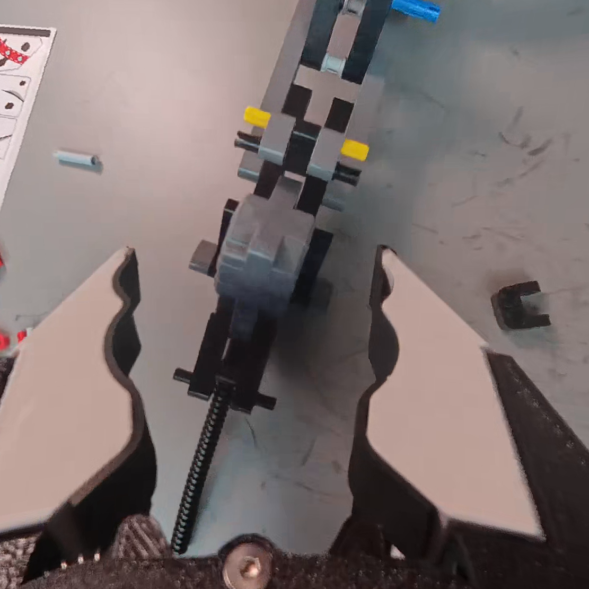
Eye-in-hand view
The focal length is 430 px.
**Question:** Roughly how far is pixel (499,139) from pixel (205,306) in the actual scene? Tell me briefly.
**Answer:** Close to 0.137 metres.

**Question:** Compute the norm of the vector from pixel (417,201) to pixel (568,512). Tell me briefly.
**Answer:** Roughly 0.132 metres.

**Question:** Would you say pixel (236,363) sits under 0.07 metres away from the camera? Return a boolean.
**Answer:** False

**Question:** How much distance lies between pixel (435,134) and pixel (361,7), point to point? Tell me briefly.
**Answer:** ~0.057 metres

**Question:** From the camera's point of view, is pixel (568,512) or pixel (205,306) farther away? Tell me briefly.
**Answer:** Pixel (205,306), by depth.

